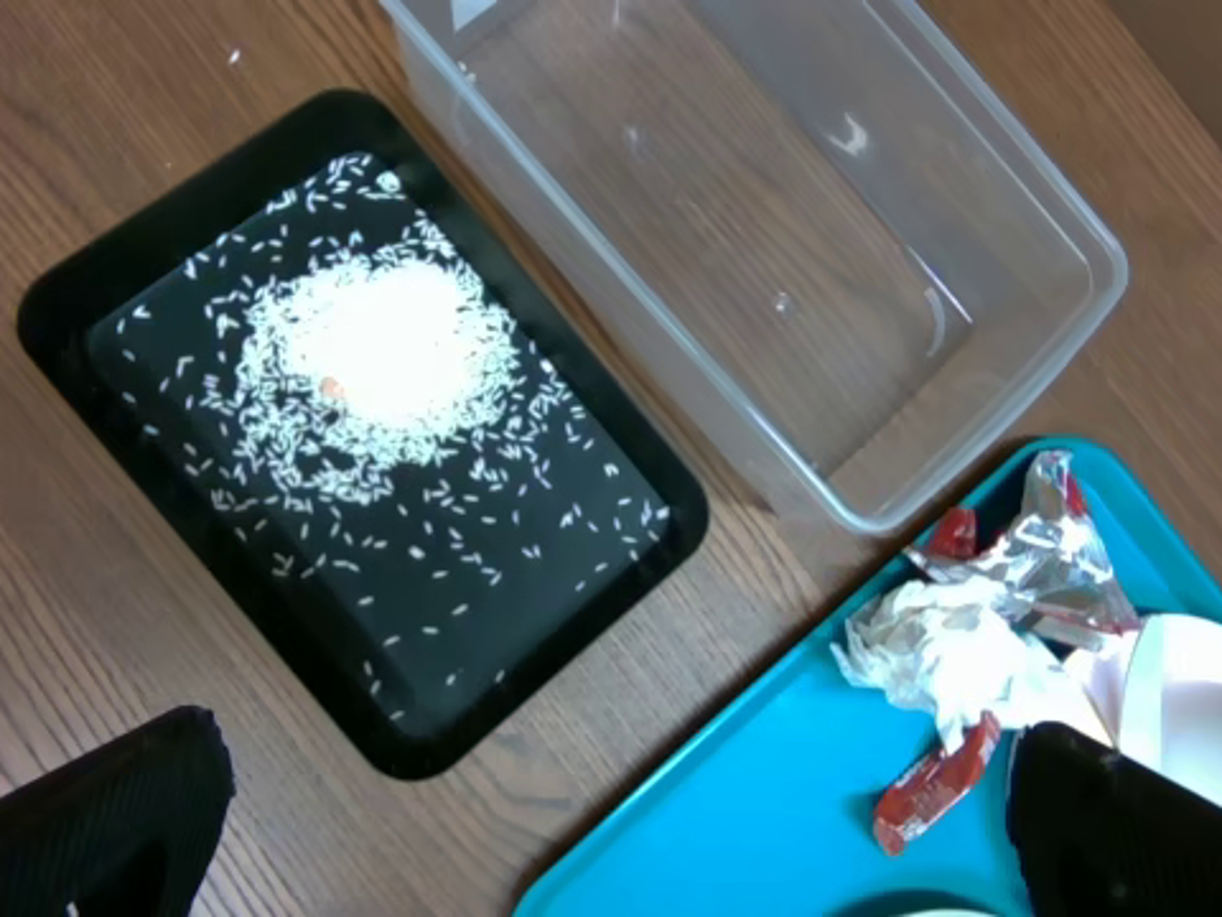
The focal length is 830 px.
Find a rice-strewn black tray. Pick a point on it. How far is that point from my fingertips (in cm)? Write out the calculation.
Where the fingertips would meet: at (612, 753), depth ≈ 9.5 cm
Rice-strewn black tray: at (59, 319), depth ≈ 35.9 cm
Ahead = object depth - fingertip depth = 35.9 - 9.5 = 26.4 cm
Right of the fingertips ≈ -24.5 cm
Down from the fingertips ≈ -9.5 cm
Straight-line distance = √(ahead² + right² + down²) = √(26.4² + (-24.5)² + (-9.5)²) = 37.2 cm
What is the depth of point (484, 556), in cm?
39.7
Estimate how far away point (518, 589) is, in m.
0.398
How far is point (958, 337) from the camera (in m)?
0.455
